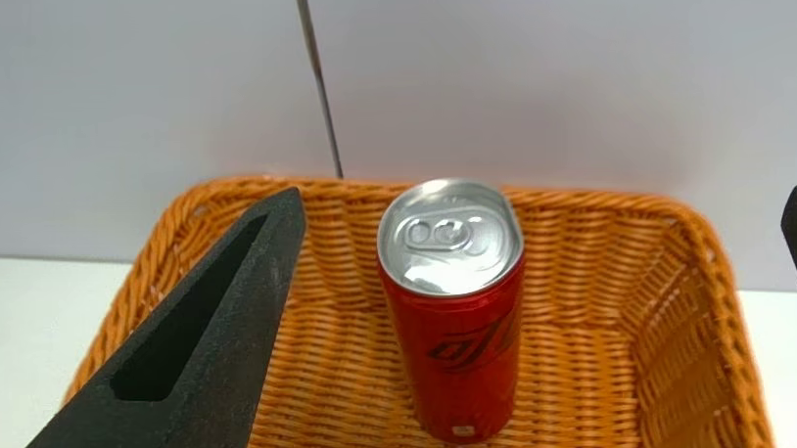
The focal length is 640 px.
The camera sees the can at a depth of 22.9 cm.
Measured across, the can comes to 4.8 cm.
